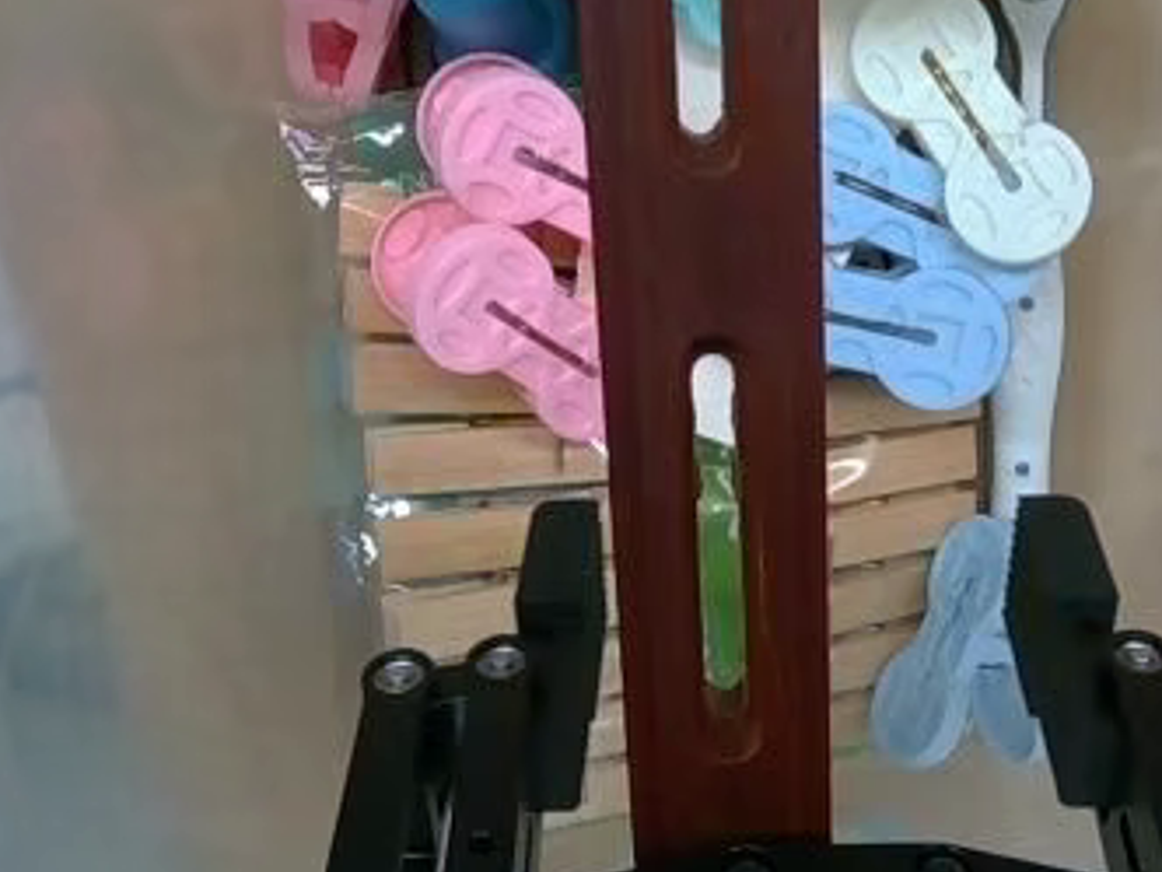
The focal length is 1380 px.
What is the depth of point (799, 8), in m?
0.117
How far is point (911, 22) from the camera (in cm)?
23.2
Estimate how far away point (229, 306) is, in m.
0.289
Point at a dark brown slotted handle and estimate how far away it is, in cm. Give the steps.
Position in the image: (708, 232)
Opposite edges: (597, 213), (817, 209)
Size in pixels = sqrt((817 - 597)^2 + (213 - 209)^2) = 220 px
Real size ≈ 1.9 cm
Depth = focal length * real size / size in pixels = 1380 * 1.9 / 220 = 11.9 cm
